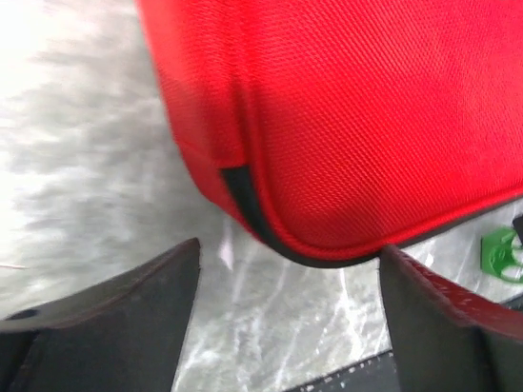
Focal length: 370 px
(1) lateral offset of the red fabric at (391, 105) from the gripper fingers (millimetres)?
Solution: Approximately 37 millimetres to the right.
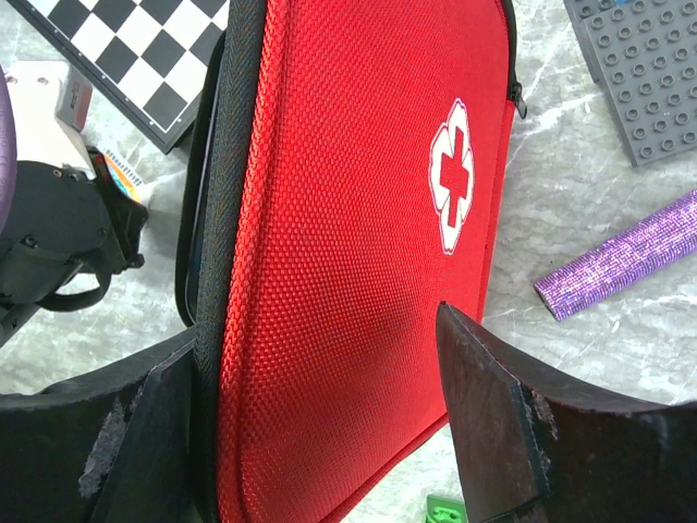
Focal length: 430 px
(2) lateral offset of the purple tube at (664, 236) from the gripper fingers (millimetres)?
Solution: Approximately 237 millimetres to the right.
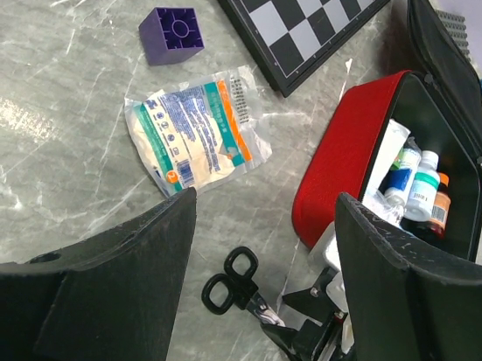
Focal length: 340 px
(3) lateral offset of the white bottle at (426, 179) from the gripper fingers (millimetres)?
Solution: Approximately 206 millimetres to the right.
